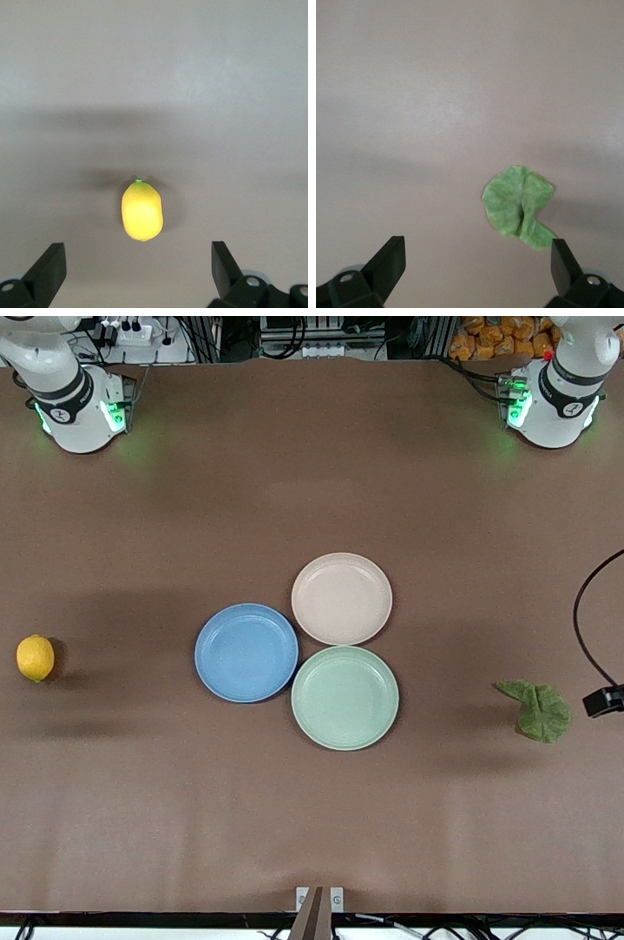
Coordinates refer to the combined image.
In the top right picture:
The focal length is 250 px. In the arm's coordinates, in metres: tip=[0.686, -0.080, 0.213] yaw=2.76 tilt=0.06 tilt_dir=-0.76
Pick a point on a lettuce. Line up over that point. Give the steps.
Lettuce: pixel (508, 204)
Where the gripper would land: (496, 188)
Gap right in the picture ~ 0.017 m
Gap up in the picture ~ -0.026 m
Picture right, in the arm's axes = (cos(yaw), sin(yaw)) = (cos(2.76), sin(2.76)) = (-0.928, 0.372)
Picture up, in the arm's axes = (-sin(yaw), cos(yaw)) = (-0.372, -0.928)
Move = gap right * picture right + gap up * picture up = 0.017 * (-0.928, 0.372) + (-0.026) * (-0.372, -0.928) = (-0.006, 0.030) m
Goal = tip + move = (0.686, -0.080) + (-0.006, 0.030) = (0.680, -0.050) m
Distance to move = sqrt((-0.006)**2 + 0.030**2) = 0.031 m
Lined up before moving (within 0.02 m)? 0.031 >= 0.02, so no
